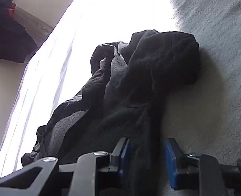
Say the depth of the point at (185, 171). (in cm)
roughly 9.3 cm

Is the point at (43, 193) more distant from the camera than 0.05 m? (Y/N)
Y

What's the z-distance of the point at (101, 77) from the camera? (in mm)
roughly 294 mm

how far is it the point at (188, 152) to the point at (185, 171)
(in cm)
roughly 4.9 cm

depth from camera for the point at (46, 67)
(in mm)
roughly 927 mm

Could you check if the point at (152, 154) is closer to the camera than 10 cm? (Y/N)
N

